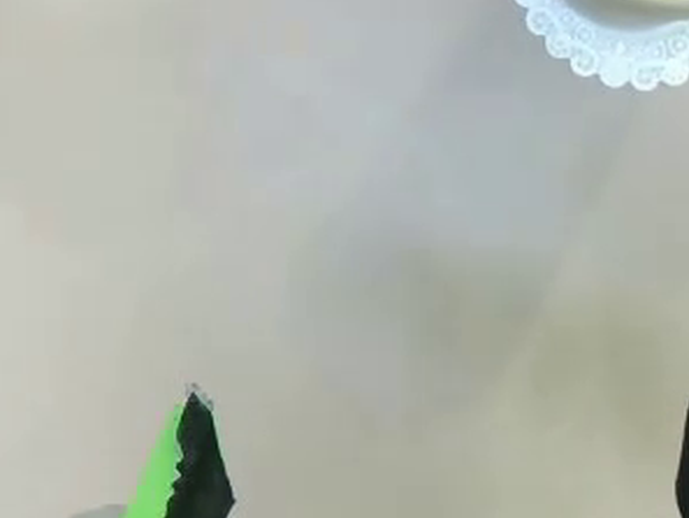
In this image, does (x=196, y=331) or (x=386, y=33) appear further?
(x=196, y=331)

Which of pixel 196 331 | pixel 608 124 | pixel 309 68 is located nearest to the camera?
pixel 608 124

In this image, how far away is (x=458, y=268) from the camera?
12.70 inches

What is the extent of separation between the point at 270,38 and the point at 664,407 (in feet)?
0.702

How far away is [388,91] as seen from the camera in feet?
1.043

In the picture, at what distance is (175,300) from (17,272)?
0.085 meters

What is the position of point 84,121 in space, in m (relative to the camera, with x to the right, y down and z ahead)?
(-0.115, -0.058, 0.355)

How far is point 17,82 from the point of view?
0.362 m

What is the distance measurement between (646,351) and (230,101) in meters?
0.192

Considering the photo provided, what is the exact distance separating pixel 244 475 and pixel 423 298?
0.379ft

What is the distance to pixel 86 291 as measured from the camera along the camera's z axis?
14.52 inches

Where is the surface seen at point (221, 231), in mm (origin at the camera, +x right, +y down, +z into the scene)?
(-51, -11, 346)

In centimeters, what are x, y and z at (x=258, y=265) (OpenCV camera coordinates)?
(-3.5, 0.3, 34.4)

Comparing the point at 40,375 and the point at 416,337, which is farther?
the point at 40,375

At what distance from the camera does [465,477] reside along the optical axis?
0.337 m

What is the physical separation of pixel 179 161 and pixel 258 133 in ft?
0.123

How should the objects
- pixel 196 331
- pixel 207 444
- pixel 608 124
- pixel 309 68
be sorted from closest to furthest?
1. pixel 207 444
2. pixel 608 124
3. pixel 309 68
4. pixel 196 331

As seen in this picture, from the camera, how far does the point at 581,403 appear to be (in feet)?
1.047

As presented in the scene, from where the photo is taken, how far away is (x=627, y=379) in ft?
1.026

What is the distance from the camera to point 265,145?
334 millimetres

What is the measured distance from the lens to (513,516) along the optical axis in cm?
33.5

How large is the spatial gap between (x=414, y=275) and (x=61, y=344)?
170 millimetres

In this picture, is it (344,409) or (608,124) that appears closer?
(608,124)
